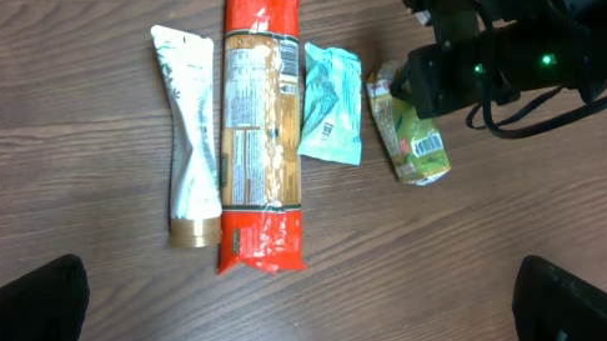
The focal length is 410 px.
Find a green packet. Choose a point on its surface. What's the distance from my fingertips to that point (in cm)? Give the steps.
Where the fingertips would meet: at (289, 278), depth ≈ 9.5 cm
Green packet: at (410, 134), depth ≈ 45.6 cm
Ahead = object depth - fingertip depth = 45.6 - 9.5 = 36.1 cm
Right of the fingertips ≈ 13.2 cm
Down from the fingertips ≈ -3.4 cm
Total distance = √(ahead² + right² + down²) = √(36.1² + 13.2² + (-3.4)²) = 38.6 cm
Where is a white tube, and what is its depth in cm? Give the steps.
Location: (185, 51)
Edge pixels: (181, 31), (201, 245)
Size in pixels = √((201 - 181)² + (245 - 31)²) = 215 px
True size ≈ 21.1 cm
Distance from the camera = focal length · true size / size in pixels = 410 · 21.1 / 215 = 40.2 cm
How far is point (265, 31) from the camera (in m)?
0.427
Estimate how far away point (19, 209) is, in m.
0.371
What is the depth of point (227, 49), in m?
0.427
